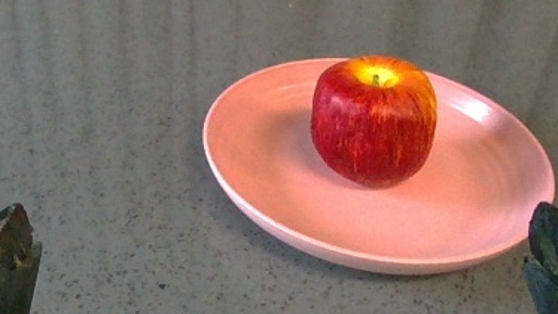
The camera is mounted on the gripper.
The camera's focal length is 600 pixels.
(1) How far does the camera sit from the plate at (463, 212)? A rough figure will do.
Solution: 32 cm.
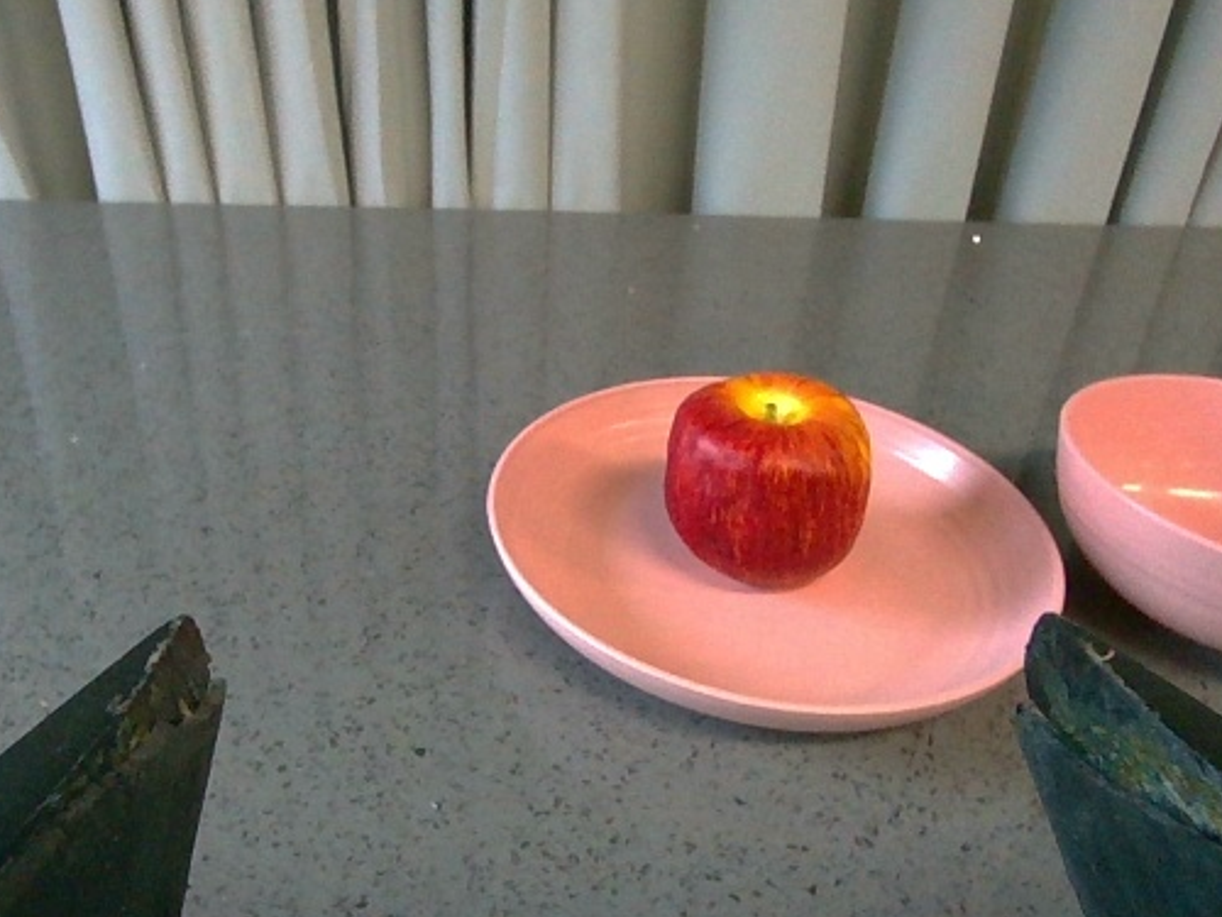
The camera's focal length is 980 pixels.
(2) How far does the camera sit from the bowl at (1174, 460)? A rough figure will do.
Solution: 38 cm.
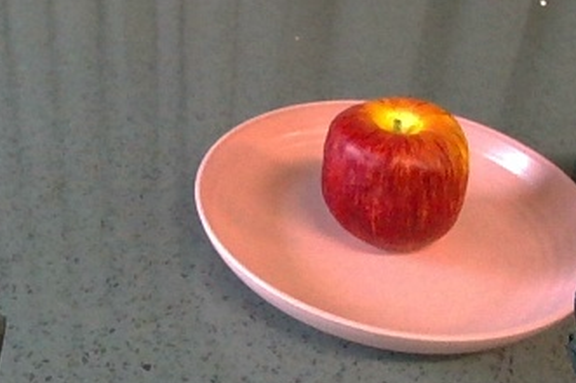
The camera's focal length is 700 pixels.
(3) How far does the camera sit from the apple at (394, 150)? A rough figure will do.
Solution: 30 cm.
